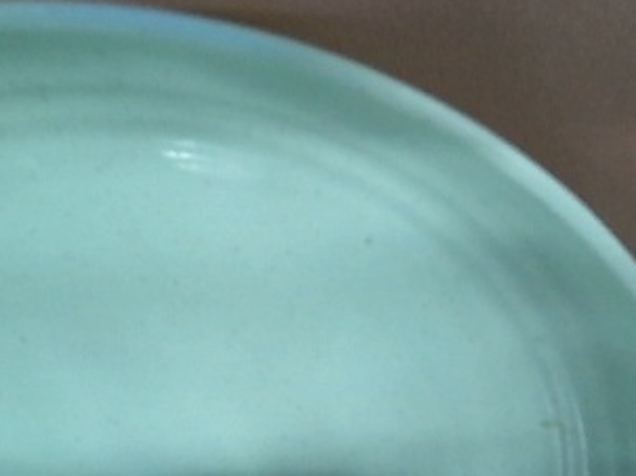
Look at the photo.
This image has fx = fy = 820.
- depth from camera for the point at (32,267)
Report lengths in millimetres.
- ~131 millimetres
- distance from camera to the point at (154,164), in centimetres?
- ~12 centimetres
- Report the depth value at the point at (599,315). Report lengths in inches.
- ~5 inches
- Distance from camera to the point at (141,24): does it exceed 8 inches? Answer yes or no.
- no
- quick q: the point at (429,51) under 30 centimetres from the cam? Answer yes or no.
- yes
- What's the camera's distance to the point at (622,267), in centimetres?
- ~10 centimetres
